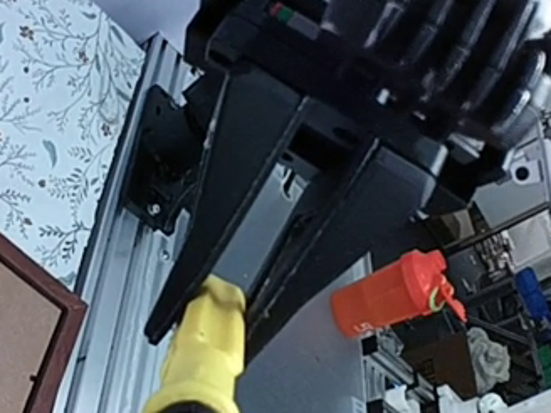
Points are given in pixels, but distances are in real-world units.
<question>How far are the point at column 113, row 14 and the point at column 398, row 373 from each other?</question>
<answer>713 mm</answer>
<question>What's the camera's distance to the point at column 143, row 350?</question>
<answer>472 mm</answer>
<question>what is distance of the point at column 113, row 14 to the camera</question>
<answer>702 mm</answer>
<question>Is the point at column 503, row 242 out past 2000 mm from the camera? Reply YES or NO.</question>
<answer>YES</answer>
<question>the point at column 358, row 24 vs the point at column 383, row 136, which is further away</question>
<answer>the point at column 383, row 136</answer>
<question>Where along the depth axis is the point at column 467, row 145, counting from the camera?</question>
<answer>160 mm</answer>
